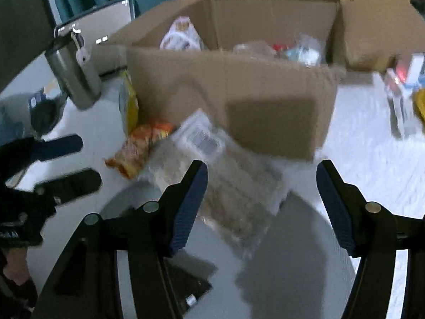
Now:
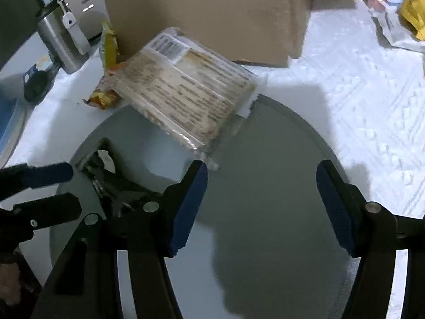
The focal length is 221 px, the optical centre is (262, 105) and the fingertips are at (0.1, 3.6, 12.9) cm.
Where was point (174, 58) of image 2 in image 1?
[211, 156]
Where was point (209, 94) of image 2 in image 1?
[244, 196]
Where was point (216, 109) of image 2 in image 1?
[250, 209]
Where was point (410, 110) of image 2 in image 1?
[409, 207]
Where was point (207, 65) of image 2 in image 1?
[242, 167]
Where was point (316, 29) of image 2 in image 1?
[336, 112]
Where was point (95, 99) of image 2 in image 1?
[118, 166]
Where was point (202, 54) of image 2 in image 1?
[238, 155]
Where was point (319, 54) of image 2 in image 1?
[338, 145]
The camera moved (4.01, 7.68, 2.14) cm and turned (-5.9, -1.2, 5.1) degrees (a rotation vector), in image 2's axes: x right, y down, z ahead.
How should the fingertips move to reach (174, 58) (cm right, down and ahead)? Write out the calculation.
In image 1: (211, 156)
Lens distortion: too large to triangulate
Estimated depth ≈ 19.4 cm
Right of the camera ≈ -8.3 cm
Down from the camera ≈ -4.5 cm
From the fingertips = (right, down, depth) − fingertips = (-8.3, -4.5, 19.4) − (0.1, 3.6, 12.9) = (-8.4, -8.1, 6.5) cm
Is that point where the fingertips would close? no
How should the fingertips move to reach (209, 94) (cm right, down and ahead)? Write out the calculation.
In image 1: (244, 196)
Lens distortion: too large to triangulate
Estimated depth ≈ 18.6 cm
Right of the camera = (x − centre x) × depth ÷ focal length = (209 − 262) × 18.6 ÷ 221 = -4.5 cm
Down from the camera = (y − centre y) × depth ÷ focal length = (94 − 105) × 18.6 ÷ 221 = -0.9 cm
From the fingertips = (right, down, depth) − fingertips = (-4.5, -0.9, 18.6) − (0.1, 3.6, 12.9) = (-4.6, -4.5, 5.7) cm
Is that point where the fingertips would close? no
